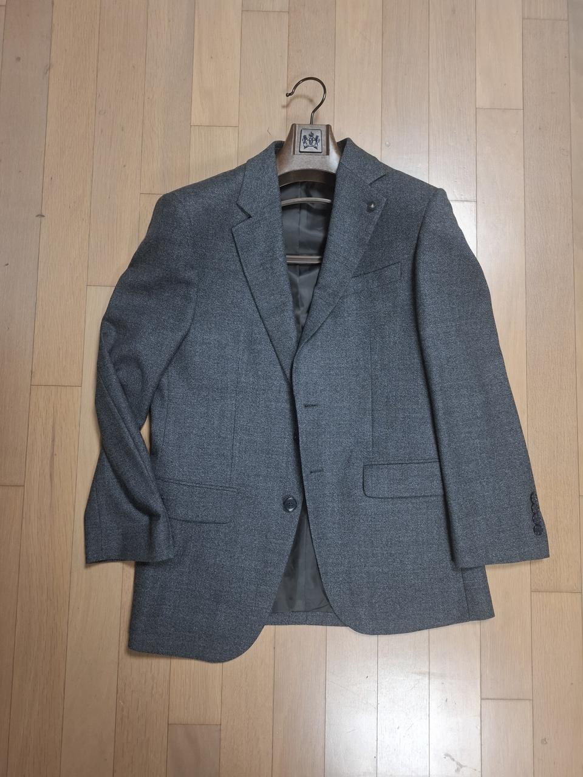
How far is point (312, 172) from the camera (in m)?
0.74
